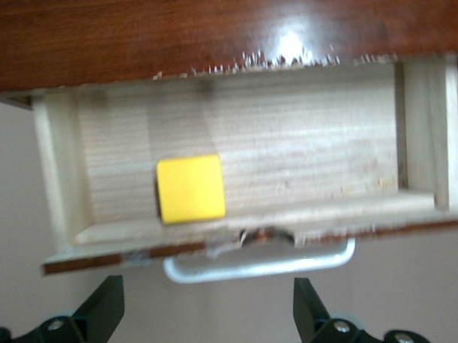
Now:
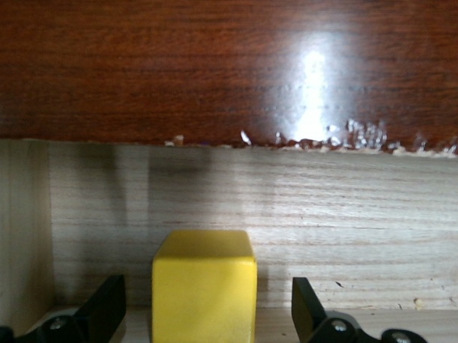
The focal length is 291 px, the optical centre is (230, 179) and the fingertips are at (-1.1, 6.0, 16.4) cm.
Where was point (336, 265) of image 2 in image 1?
[283, 172]
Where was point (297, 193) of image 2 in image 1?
[249, 124]
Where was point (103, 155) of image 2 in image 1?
[116, 115]
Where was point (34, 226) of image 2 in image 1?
[78, 165]
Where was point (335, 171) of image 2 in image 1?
[272, 106]
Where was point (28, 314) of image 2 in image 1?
[81, 220]
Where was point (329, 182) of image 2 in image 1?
[269, 113]
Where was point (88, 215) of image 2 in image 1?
[110, 158]
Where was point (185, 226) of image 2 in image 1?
[176, 157]
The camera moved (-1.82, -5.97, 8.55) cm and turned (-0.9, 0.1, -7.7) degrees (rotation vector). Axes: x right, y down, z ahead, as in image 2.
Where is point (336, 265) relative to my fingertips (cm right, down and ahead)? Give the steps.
Same point in image 1: (283, 172)
Lens distortion: small
With the camera's turn undone = (283, 172) rotated by (0.9, -0.1, 7.7) degrees = (283, 175)
Disparity in y = 175 − 265 = -90 px
Pixels from centre = 175 − 179 = -4 px
Depth = (focal length × move down − pixels from centre × move ahead) / disparity = (291 × (-5.97) − (-4) × 8.55) / (-90) = (-1737.27 − (-34.2)) / (-90) = -1703.07 / (-90) = 18.9 cm
Right of the camera = (x − centre x) × depth / focal length = (336 − 230) × 18.9 / 291 = 6.9 cm
Down from the camera = (y − centre y) × depth / focal length = (265 − 179) × 18.9 / 291 = 5.6 cm
From the fingertips = (right, down, depth) − fingertips = (6.9, 5.6, 18.9) − (-1.1, 6.0, 16.4) = (8.0, -0.4, 2.5) cm
Would closing now pinch that exact spot? no
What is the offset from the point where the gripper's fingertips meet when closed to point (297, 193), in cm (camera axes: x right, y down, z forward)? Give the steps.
Same point in image 1: (249, 124)
Lens distortion: small
With the camera's turn undone = (249, 124) rotated by (0.9, -0.1, 7.7) degrees = (256, 122)
Disparity in y = 122 − 193 = -71 px
Pixels from centre = 122 − 179 = -57 px
Depth = (focal length × move down − pixels from centre × move ahead) / disparity = (291 × (-5.97) − (-57) × 8.55) / (-71) = (-1737.27 − (-487.35)) / (-71) = -1249.92 / (-71) = 17.6 cm
Right of the camera = (x − centre x) × depth / focal length = (297 − 230) × 17.6 / 291 = 4.1 cm
Down from the camera = (y − centre y) × depth / focal length = (193 − 179) × 17.6 / 291 = 0.8 cm
From the fingertips = (right, down, depth) − fingertips = (4.1, 0.8, 17.6) − (-1.1, 6.0, 16.4) = (5.2, -5.2, 1.2) cm
Would closing now pinch that exact spot? no
